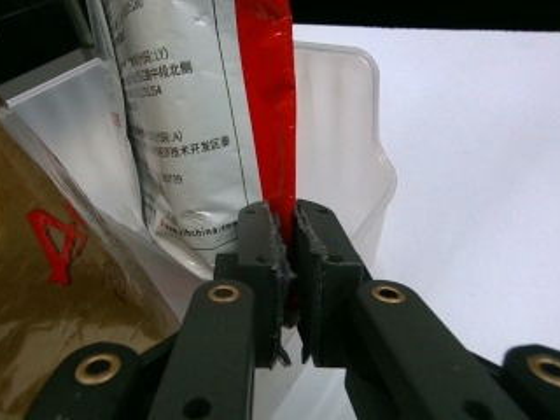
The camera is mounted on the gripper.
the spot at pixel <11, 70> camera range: 136 cm.
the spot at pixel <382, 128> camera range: 28 cm.
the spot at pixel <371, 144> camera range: 16 cm.
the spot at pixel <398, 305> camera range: 7 cm.
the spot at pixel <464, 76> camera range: 32 cm.
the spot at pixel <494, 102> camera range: 28 cm.
